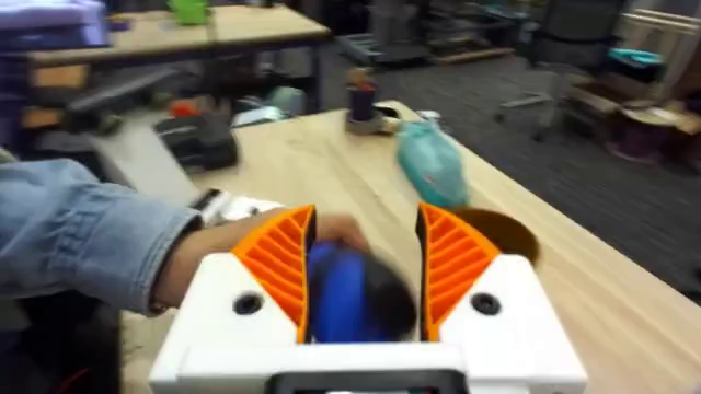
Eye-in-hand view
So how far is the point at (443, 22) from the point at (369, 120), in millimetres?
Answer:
3470 millimetres
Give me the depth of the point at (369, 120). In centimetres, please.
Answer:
94.7 centimetres
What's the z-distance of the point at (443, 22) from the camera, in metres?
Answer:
3.959 metres
